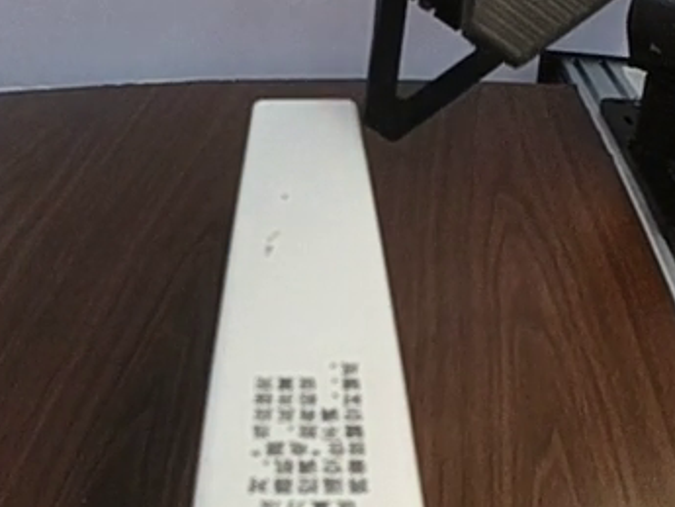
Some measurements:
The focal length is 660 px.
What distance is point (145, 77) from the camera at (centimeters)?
The camera is 68.7 centimeters from point (145, 77).
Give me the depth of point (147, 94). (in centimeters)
60.7 centimeters.
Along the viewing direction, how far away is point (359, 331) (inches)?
That's 4.1 inches.
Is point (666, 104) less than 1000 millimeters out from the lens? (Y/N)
Y
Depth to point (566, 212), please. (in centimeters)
41.5 centimeters.
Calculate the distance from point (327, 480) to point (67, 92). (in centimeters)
That's roughly 64.6 centimeters.
